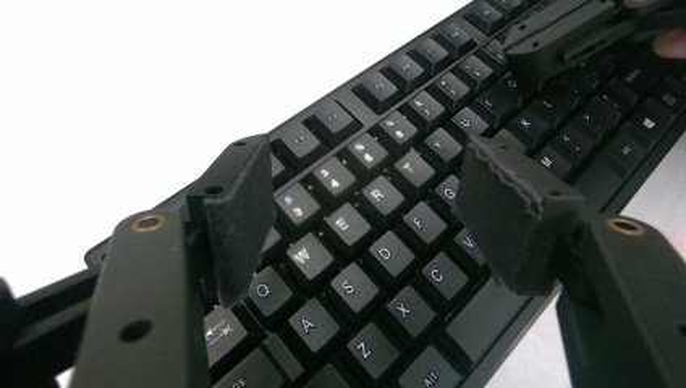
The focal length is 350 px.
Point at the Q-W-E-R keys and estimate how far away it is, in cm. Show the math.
Pixel: (379, 196)
Edge pixels: (366, 186), (395, 214)
Span in pixels = sqrt((395 - 366)^2 + (214 - 186)^2) = 40 px
Actual span ≈ 1.6 cm
Depth = focal length * actual span / span in pixels = 350 * 1.6 / 40 = 14.0 cm
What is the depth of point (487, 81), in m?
0.17
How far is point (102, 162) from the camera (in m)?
0.16
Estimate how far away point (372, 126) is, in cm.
15.7
